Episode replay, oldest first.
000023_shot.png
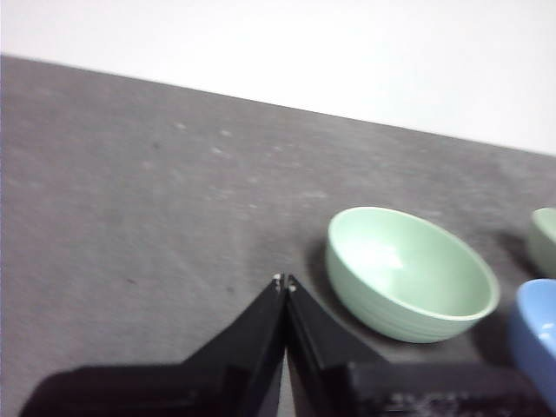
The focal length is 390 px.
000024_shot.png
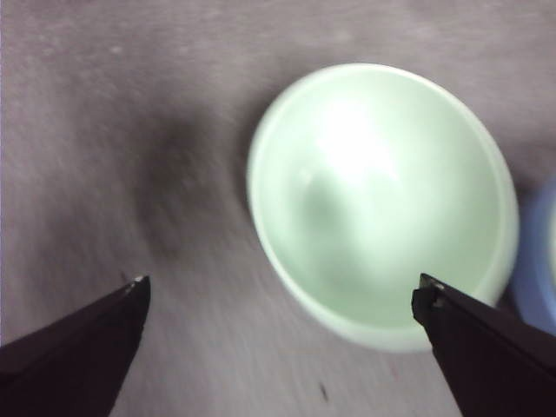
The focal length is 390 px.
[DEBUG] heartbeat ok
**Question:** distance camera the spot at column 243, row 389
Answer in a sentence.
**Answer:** The distance between the lens and the spot at column 243, row 389 is 8.6 inches.

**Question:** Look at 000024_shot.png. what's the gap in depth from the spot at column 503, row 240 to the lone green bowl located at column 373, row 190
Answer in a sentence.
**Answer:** The camera's distance to the lone green bowl located at column 373, row 190 is greater than its distance to the spot at column 503, row 240 by 1.7 inches.

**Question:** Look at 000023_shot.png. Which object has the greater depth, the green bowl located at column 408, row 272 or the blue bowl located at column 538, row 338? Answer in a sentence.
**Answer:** For the green bowl located at column 408, row 272 versus the blue bowl located at column 538, row 338, the deeper object is the green bowl.

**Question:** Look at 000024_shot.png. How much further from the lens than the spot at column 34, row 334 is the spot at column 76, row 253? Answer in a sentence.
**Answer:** How much farther the spot at column 76, row 253 is than the spot at column 34, row 334 from the camera: 5.0 inches.

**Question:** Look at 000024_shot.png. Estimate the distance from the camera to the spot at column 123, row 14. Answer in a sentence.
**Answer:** The depth of the spot at column 123, row 14 is 10.1 inches.

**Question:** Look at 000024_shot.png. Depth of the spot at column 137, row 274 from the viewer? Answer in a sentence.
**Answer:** The camera depth at the spot at column 137, row 274 is 8.7 inches.

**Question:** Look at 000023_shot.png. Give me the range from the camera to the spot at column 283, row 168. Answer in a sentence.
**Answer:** The spot at column 283, row 168 sits 21.3 inches from the camera.

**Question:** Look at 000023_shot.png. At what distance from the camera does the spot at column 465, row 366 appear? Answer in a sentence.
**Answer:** The camera is separated from the spot at column 465, row 366 by 2.3 inches.

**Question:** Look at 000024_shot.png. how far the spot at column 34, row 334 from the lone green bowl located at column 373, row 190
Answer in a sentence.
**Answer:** As the crow flies, the spot at column 34, row 334 to the lone green bowl located at column 373, row 190 is 8.0 inches.

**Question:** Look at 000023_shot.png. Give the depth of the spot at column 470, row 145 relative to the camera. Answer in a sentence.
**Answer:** The estimated depth of the spot at column 470, row 145 from the camera is 35.8 inches.

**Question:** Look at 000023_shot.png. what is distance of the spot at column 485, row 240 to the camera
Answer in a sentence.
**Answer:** Looking through the camera, the spot at column 485, row 240 is about 20.4 inches away.

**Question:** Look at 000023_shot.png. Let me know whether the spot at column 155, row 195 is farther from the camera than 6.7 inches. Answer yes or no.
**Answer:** yes

